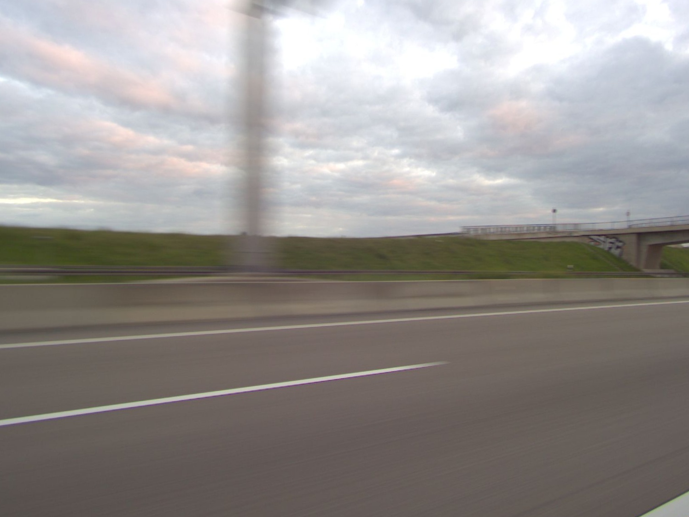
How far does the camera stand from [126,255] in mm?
29522

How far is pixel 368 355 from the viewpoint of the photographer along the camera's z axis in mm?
6850

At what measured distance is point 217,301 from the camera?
9.80 m

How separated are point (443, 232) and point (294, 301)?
1900 inches

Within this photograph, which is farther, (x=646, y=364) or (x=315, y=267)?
(x=315, y=267)

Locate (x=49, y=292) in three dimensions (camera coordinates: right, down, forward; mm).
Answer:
(-5402, 604, 8182)

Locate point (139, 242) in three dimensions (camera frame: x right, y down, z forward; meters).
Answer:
(-14.34, -1.09, 31.36)

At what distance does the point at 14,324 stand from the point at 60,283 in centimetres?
134

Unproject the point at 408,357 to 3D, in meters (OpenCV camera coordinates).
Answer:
(0.95, 1.43, 6.82)

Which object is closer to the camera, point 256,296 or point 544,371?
point 544,371

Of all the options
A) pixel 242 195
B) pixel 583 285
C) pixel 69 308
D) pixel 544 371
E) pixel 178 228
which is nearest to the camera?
pixel 544 371

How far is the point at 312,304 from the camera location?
35.9ft

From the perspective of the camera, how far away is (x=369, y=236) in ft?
147

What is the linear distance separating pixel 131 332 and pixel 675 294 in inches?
876

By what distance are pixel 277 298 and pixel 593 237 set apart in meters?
68.0

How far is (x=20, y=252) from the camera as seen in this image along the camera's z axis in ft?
87.5

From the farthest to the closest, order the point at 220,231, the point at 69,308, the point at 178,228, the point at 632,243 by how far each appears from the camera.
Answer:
the point at 632,243 → the point at 220,231 → the point at 178,228 → the point at 69,308

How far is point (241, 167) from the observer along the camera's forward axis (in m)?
11.2

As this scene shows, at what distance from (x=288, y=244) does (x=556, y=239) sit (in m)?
42.5

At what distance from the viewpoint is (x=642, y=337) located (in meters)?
9.26

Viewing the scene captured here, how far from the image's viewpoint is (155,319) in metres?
8.97

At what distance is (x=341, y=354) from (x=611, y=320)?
8.12 m
